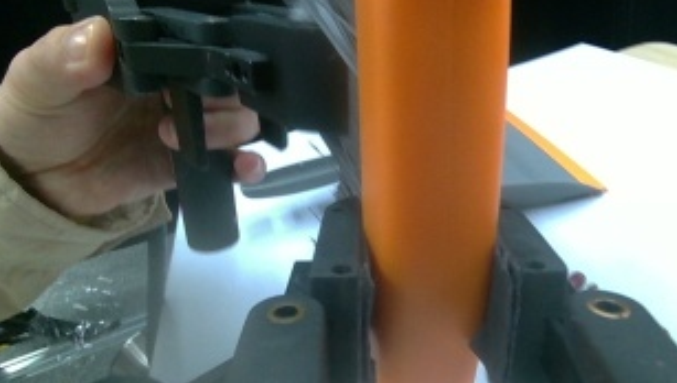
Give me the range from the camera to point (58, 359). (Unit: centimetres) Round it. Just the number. 134
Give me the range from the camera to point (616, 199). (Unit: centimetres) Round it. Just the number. 31
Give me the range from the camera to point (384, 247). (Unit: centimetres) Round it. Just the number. 8
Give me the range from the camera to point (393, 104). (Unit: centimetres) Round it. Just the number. 7
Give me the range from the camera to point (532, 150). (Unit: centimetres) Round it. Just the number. 38
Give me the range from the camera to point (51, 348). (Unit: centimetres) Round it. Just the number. 136
